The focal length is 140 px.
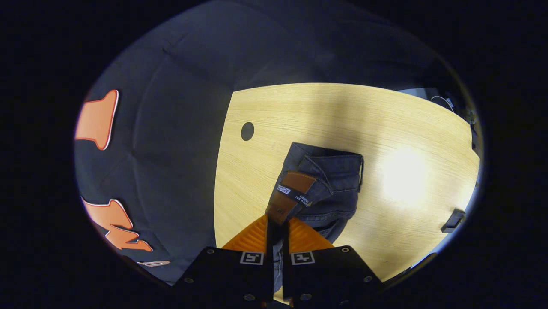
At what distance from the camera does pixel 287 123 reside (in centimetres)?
29.3

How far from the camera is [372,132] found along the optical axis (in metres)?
0.185

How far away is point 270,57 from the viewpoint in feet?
1.329

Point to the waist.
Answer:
[329, 180]

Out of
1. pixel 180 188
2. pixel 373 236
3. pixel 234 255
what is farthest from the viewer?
pixel 180 188

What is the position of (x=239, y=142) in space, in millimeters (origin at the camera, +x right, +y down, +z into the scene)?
(-103, -50, 391)

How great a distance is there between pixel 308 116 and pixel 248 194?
0.274 m

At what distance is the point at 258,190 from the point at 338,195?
0.202 metres

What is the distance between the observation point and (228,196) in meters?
0.428

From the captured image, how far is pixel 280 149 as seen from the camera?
303 millimetres

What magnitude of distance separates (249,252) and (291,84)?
0.350 m

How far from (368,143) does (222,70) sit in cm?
48.1

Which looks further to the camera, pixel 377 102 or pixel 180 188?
pixel 180 188

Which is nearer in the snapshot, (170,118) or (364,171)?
(364,171)

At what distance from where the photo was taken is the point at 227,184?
17.05 inches

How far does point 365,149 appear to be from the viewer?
7.66 inches

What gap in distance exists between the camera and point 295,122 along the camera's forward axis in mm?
281

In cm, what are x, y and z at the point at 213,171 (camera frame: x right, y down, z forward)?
(-22.6, 5.9, 47.0)
